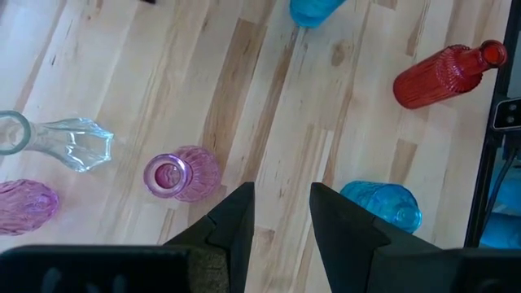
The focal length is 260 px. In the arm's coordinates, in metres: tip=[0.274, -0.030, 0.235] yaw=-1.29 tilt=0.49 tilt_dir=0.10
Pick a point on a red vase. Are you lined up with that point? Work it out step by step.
Red vase: pixel (445, 76)
Spot straight below the gripper: (253, 186)
Offset right in the image: about 0.214 m
Offset up in the image: about 0.124 m
Image right, in the arm's axes = (cos(yaw), sin(yaw)) = (cos(-1.29), sin(-1.29)) = (0.277, -0.961)
Image up, in the arm's axes = (-sin(yaw), cos(yaw)) = (0.961, 0.277)
Move = offset right * image right + offset up * image up = 0.214 * (0.277, -0.961) + 0.124 * (0.961, 0.277) = (0.178, -0.171) m
Goal = tip + move = (0.274, -0.030) + (0.178, -0.171) = (0.452, -0.201) m
Length of the move = sqrt(0.178^2 + (-0.171)^2) = 0.247 m
Lined up (within 0.02 m)? 0.247 >= 0.02, so no
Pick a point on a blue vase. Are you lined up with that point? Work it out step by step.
Blue vase: pixel (384, 198)
Spot straight below the gripper: (253, 186)
Offset right in the image: about 0.135 m
Offset up in the image: about -0.013 m
Image right, in the arm's axes = (cos(yaw), sin(yaw)) = (cos(-1.29), sin(-1.29)) = (0.277, -0.961)
Image up, in the arm's axes = (-sin(yaw), cos(yaw)) = (0.961, 0.277)
Move = offset right * image right + offset up * image up = 0.135 * (0.277, -0.961) + (-0.013) * (0.961, 0.277) = (0.025, -0.133) m
Goal = tip + move = (0.274, -0.030) + (0.025, -0.133) = (0.299, -0.163) m
Length of the move = sqrt(0.025^2 + (-0.133)^2) = 0.135 m
Lined up (within 0.02 m)? 0.135 >= 0.02, so no
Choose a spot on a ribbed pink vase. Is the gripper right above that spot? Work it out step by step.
Ribbed pink vase: pixel (29, 203)
Spot straight below the gripper: (253, 186)
Offset right in the image: about -0.243 m
Offset up in the image: about -0.016 m
Image right, in the arm's axes = (cos(yaw), sin(yaw)) = (cos(-1.29), sin(-1.29)) = (0.277, -0.961)
Image up, in the arm's axes = (-sin(yaw), cos(yaw)) = (0.961, 0.277)
Move = offset right * image right + offset up * image up = -0.243 * (0.277, -0.961) + (-0.016) * (0.961, 0.277) = (-0.083, 0.229) m
Goal = tip + move = (0.274, -0.030) + (-0.083, 0.229) = (0.191, 0.199) m
Length of the move = sqrt((-0.083)^2 + 0.229^2) = 0.244 m
Lined up (within 0.02 m)? 0.244 >= 0.02, so no
